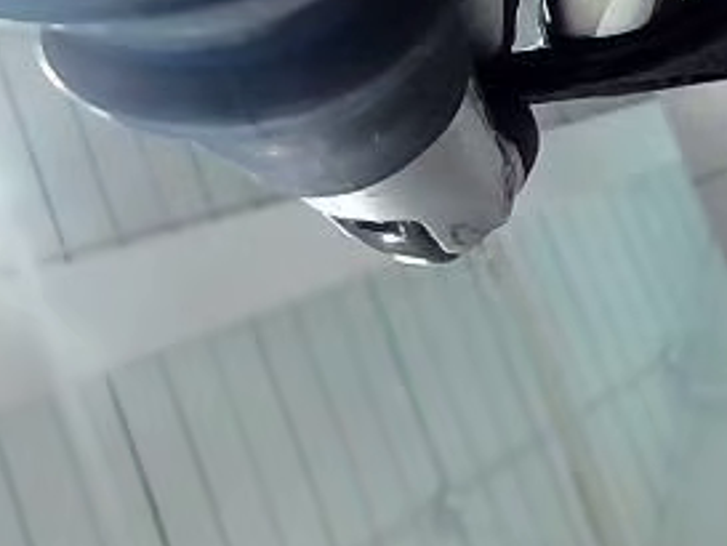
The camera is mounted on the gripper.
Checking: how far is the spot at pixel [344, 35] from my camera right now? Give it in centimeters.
5.9 cm

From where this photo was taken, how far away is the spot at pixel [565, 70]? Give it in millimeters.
82 mm

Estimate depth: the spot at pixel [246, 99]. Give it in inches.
2.4 in

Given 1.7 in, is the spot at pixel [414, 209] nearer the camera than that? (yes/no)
No

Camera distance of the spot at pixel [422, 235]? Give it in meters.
0.095 m

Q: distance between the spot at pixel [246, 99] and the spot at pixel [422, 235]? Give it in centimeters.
3.9 cm

